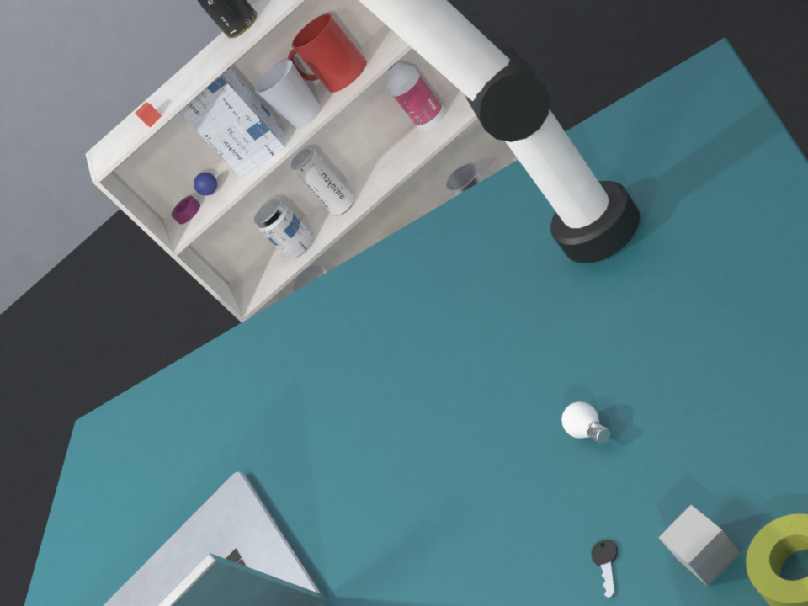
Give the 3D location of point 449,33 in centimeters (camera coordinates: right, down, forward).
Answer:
(3.7, -21.9, 83.6)

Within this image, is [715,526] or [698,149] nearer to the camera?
[715,526]

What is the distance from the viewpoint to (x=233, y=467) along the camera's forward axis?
1.11 m

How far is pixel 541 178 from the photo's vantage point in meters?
0.93

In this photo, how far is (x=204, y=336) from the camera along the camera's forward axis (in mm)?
2801

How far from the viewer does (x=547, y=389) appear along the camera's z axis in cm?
90.5

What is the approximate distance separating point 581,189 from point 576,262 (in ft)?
0.26

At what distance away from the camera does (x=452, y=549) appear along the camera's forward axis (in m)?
0.85

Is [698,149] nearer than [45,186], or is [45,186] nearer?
[698,149]

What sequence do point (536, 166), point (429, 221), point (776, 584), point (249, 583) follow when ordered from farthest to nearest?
point (429, 221), point (536, 166), point (249, 583), point (776, 584)

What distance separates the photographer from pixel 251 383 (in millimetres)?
1201

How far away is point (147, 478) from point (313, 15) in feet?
3.25

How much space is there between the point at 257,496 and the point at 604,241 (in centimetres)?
42.5

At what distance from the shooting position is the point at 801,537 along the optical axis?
0.66 metres

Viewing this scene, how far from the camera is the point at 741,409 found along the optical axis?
2.523ft

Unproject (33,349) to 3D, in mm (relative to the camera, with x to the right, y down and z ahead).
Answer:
(-1242, 156, 3454)

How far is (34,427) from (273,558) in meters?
2.32
